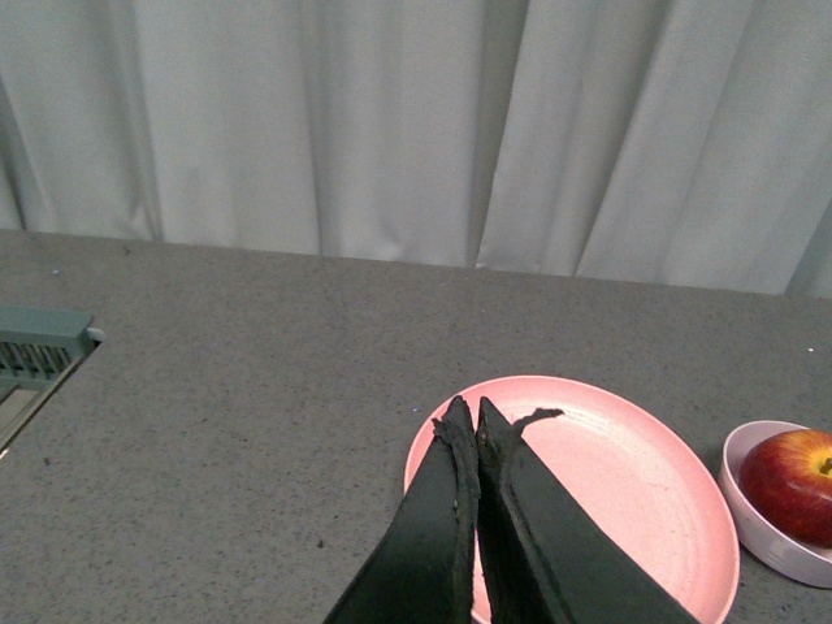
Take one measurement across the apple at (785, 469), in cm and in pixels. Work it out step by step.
Actual size ≈ 6.8 cm
Opposite edges: (785, 432), (785, 533)
Apparent size = 533 − 432 = 101 px
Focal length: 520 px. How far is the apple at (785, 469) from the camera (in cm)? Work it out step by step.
Depth = focal length × actual size ÷ apparent size = 520 × 6.8 ÷ 101 = 35.0 cm
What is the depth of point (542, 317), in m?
0.587
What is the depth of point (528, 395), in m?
0.450
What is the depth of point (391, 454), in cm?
42.0
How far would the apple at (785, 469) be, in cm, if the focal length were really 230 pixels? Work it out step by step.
Depth = focal length × actual size ÷ apparent size = 230 × 6.8 ÷ 101 = 15.5 cm
